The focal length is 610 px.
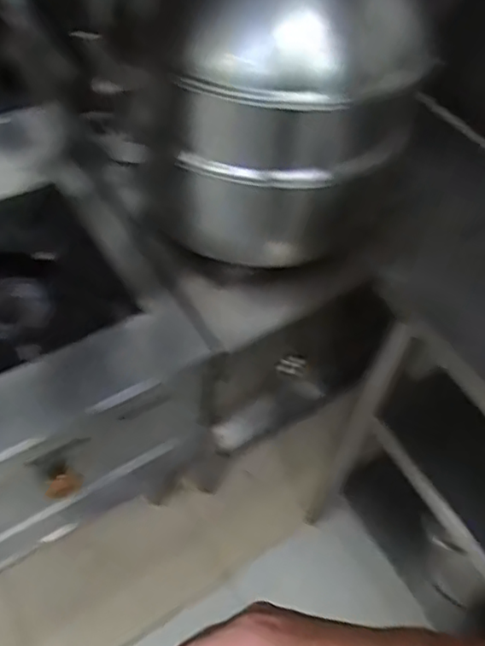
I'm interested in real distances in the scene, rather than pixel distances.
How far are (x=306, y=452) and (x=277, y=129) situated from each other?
86.7 centimetres

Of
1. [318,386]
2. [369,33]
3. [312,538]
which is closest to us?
[369,33]

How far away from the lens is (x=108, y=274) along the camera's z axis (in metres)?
0.860

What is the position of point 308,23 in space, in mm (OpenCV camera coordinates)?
(75, -341, 667)

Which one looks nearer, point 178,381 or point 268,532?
point 178,381

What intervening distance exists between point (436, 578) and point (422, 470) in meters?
0.305

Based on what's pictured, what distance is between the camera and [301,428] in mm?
1392

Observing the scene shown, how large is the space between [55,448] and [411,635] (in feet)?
1.739

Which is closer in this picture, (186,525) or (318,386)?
(318,386)

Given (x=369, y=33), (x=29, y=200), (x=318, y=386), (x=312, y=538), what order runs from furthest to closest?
(x=312, y=538)
(x=318, y=386)
(x=29, y=200)
(x=369, y=33)

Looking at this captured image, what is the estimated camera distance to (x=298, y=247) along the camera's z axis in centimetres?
81.3

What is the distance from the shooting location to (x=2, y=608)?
1.290 metres

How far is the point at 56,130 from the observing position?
986mm

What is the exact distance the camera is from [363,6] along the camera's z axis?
750 millimetres

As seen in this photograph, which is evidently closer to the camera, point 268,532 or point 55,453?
point 55,453

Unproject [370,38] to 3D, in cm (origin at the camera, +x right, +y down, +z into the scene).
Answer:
(17.4, -38.8, 79.9)

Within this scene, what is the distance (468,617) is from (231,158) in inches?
37.37

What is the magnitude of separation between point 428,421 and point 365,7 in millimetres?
635

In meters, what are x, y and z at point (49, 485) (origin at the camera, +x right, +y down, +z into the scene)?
(-0.256, 0.216, 0.832)

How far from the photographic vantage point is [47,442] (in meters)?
0.784

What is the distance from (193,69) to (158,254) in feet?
1.047

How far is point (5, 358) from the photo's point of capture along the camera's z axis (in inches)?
29.96

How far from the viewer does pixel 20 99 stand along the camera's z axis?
3.191 ft
